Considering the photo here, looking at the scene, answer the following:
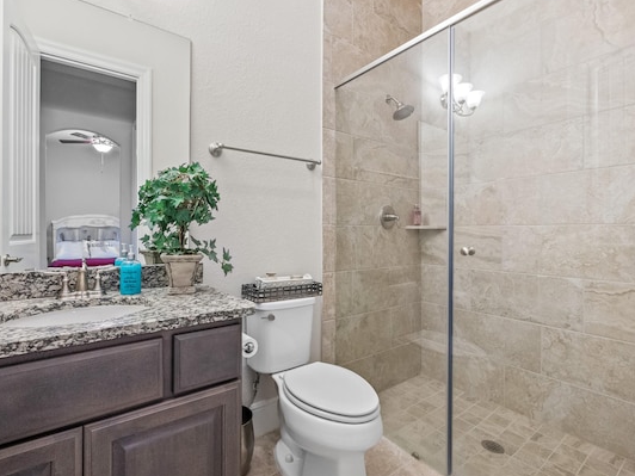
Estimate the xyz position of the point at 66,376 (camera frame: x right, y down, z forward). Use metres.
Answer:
(-0.58, 0.32, 0.74)

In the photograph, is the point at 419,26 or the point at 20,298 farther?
the point at 419,26

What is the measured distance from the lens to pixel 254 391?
1.69 metres

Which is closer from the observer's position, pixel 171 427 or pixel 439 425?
pixel 171 427

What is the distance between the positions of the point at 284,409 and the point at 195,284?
1.98 feet

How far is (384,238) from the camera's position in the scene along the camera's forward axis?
1.97 metres

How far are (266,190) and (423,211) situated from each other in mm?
850

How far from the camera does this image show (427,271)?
185 cm

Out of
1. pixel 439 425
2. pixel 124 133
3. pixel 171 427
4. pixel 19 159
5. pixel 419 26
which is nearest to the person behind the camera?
pixel 171 427

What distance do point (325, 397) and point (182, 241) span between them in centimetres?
80

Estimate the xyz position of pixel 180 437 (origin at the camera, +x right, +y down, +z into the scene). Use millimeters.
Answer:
(-384, 555, 922)

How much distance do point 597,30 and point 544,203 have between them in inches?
32.1

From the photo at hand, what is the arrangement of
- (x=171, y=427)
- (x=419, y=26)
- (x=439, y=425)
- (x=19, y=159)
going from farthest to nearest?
(x=419, y=26)
(x=439, y=425)
(x=19, y=159)
(x=171, y=427)

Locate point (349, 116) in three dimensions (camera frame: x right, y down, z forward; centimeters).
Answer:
(18, -73, 200)

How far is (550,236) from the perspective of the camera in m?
1.81

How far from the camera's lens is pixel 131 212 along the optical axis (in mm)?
1329

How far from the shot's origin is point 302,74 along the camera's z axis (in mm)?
1877

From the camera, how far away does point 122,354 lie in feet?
2.69

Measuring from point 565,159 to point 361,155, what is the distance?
100 centimetres

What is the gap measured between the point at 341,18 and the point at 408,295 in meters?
1.70

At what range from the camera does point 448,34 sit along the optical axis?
5.29 feet

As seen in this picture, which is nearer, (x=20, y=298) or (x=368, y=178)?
(x=20, y=298)

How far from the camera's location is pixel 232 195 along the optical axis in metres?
1.61
